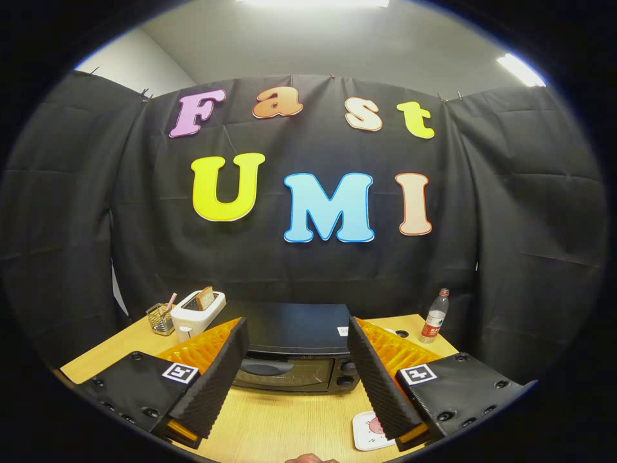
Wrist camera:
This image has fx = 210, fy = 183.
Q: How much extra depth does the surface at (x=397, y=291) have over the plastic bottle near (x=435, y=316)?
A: Approximately 11.2 inches.
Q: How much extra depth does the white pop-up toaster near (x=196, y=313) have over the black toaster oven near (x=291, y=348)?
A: Approximately 5.1 inches.
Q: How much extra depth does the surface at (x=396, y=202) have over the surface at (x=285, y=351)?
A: Approximately 18.8 inches.
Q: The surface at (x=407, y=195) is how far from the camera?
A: I'd say 30.5 inches.
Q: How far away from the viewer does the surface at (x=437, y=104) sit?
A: Estimated at 30.4 inches.
